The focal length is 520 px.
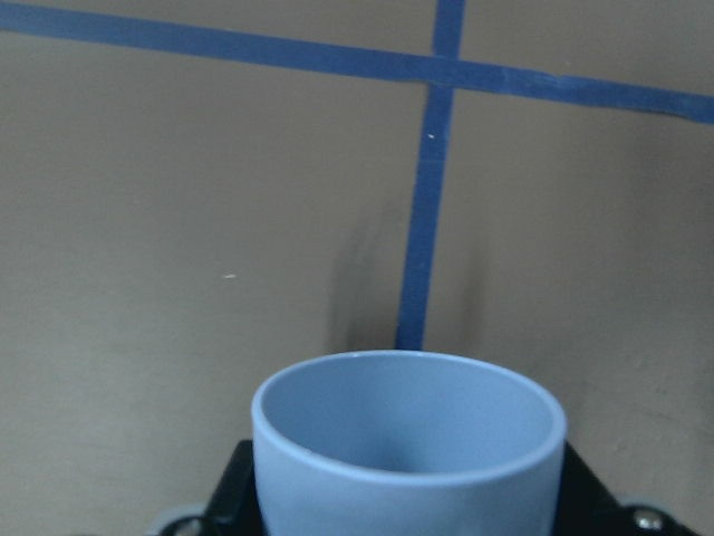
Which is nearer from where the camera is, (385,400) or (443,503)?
(443,503)

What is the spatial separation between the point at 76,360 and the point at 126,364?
0.018 metres

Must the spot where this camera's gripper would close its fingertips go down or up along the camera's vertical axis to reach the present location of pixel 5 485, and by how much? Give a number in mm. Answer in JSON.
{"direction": "down", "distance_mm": 19}

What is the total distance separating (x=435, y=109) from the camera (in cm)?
18.3

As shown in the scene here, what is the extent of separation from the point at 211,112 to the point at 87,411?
115 millimetres

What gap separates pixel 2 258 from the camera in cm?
18.1

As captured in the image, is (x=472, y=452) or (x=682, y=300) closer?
(x=472, y=452)

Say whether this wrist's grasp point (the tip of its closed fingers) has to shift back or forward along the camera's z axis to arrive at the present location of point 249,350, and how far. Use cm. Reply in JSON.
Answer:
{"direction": "forward", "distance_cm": 2.4}

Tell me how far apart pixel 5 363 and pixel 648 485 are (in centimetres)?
23.7

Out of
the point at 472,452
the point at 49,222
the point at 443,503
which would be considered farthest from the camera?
the point at 49,222

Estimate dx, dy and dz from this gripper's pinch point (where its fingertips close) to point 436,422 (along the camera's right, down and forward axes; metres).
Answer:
(0.012, -0.010, 0.002)

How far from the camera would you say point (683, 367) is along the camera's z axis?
0.621 feet

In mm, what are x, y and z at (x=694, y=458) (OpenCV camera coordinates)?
(124, 70, 191)

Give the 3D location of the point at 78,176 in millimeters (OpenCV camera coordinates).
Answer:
(-98, -32, 181)

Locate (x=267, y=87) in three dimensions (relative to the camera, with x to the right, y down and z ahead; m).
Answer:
(-0.032, -0.064, 0.181)

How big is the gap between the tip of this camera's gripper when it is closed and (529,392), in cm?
4.6

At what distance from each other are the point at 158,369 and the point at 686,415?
19.3 cm

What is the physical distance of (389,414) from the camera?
0.164m

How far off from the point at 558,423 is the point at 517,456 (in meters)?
0.016

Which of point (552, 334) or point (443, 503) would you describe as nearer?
point (443, 503)

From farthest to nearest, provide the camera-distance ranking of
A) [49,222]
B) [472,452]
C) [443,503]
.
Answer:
1. [49,222]
2. [472,452]
3. [443,503]

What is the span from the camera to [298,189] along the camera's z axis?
7.20 inches

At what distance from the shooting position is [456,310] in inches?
7.33

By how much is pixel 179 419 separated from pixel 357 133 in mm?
120

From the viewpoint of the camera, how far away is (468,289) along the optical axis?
0.610 feet

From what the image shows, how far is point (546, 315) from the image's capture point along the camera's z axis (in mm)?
187

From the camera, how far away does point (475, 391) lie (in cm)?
16.5
